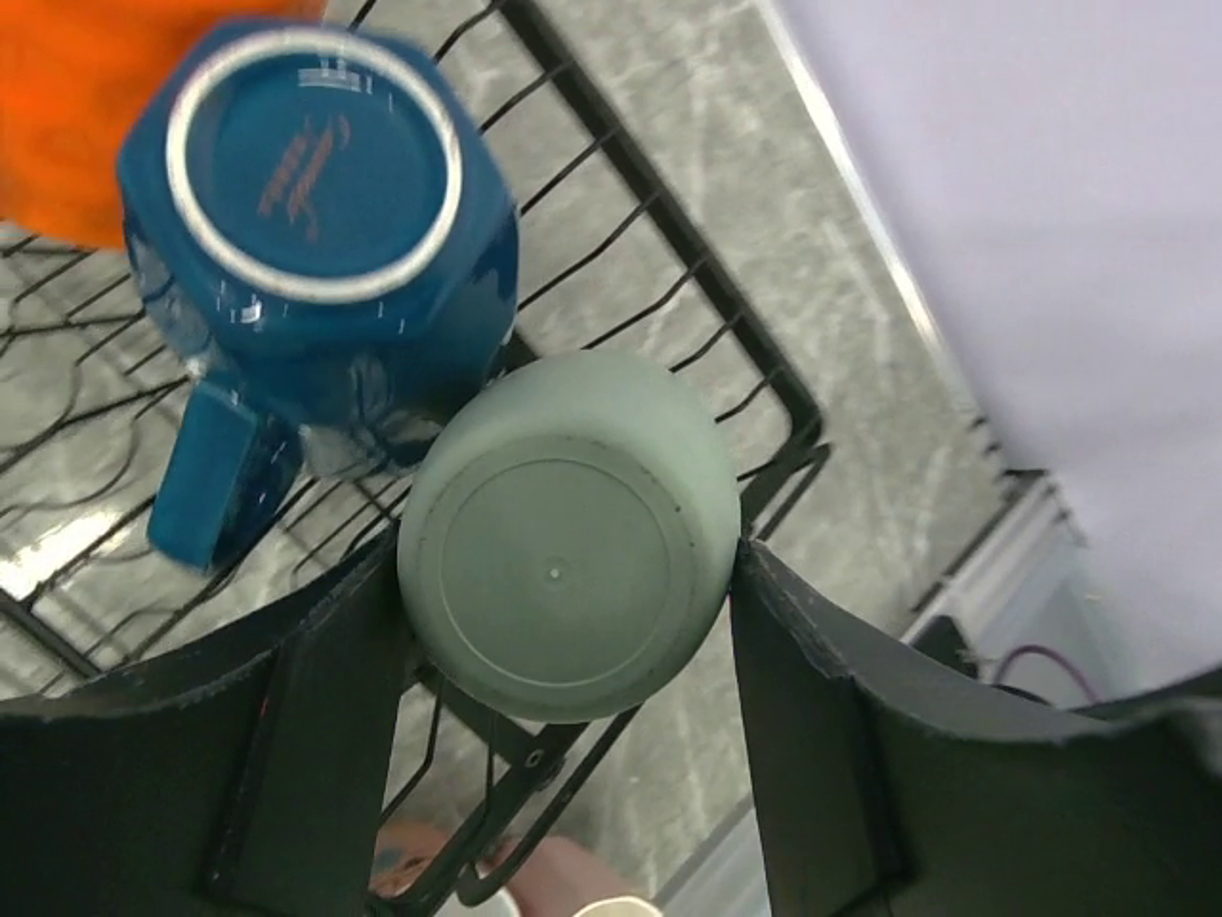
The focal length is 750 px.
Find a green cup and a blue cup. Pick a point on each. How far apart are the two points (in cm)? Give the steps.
Green cup: at (575, 516), depth ≈ 11.7 cm
Blue cup: at (319, 205), depth ≈ 12.4 cm
Difference across the image ≈ 6.7 cm
Depth difference = 12.4 − 11.7 = 0.7 cm
Straight-line distance = √(difference across the image² + depth difference²) = √(6.7² + 0.7²) = 6.7 cm
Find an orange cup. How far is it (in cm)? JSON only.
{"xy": [83, 62], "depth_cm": 12.8}
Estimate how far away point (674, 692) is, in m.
0.51
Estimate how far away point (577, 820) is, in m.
0.47
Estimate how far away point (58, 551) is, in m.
0.35
